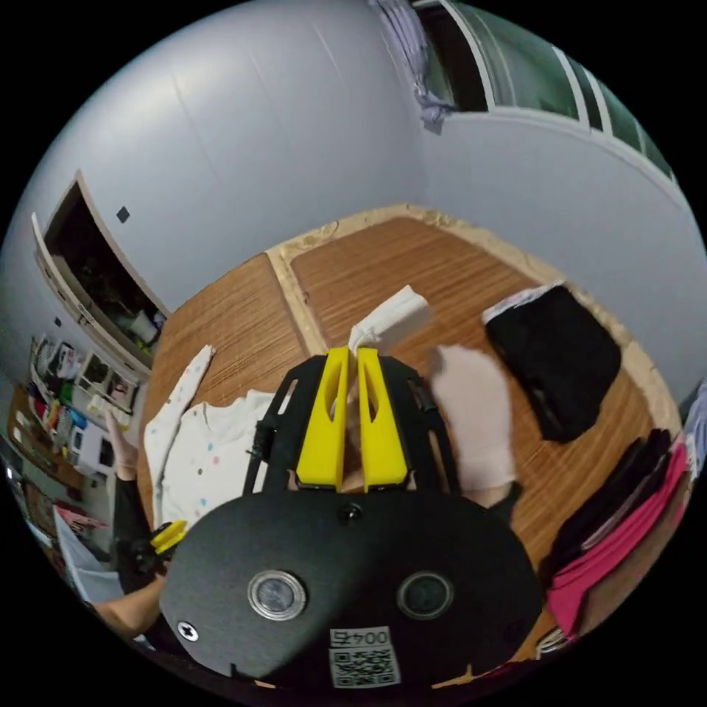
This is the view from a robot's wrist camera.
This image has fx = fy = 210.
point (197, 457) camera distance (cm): 39.2
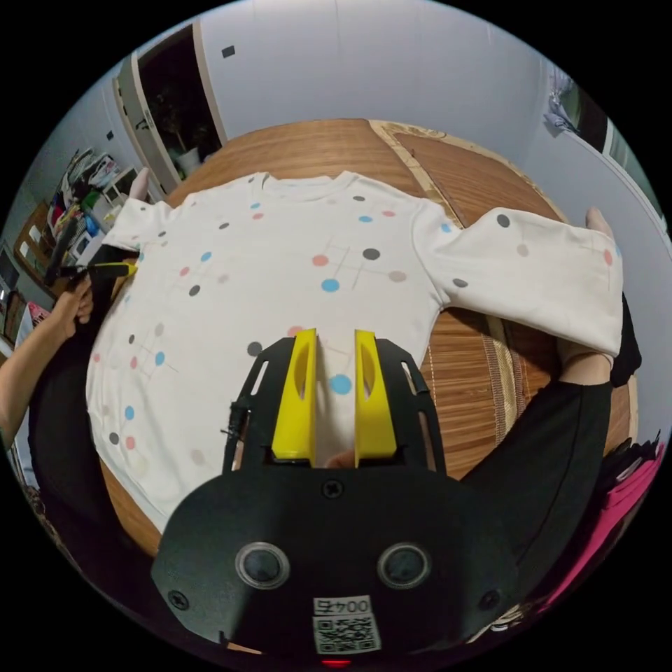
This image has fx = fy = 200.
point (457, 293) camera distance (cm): 19.9
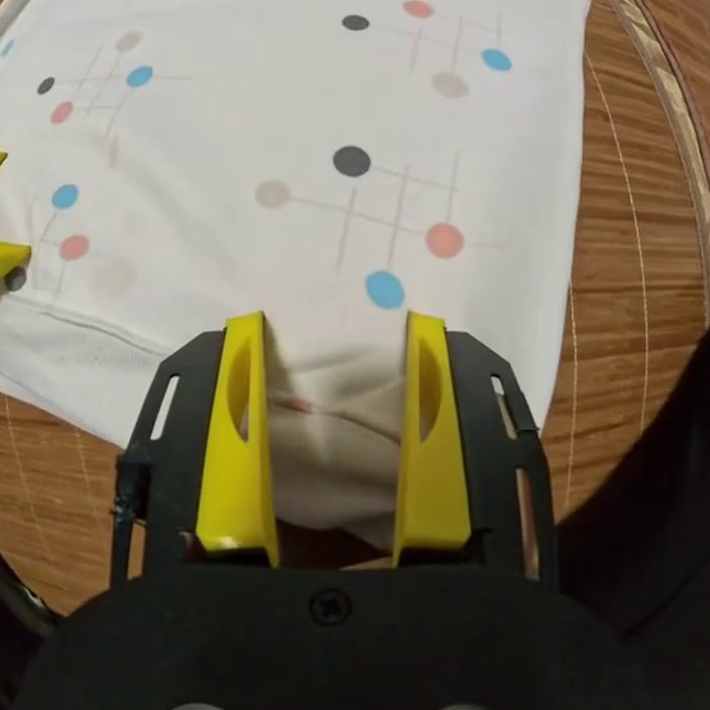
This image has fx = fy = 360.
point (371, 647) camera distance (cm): 4.3
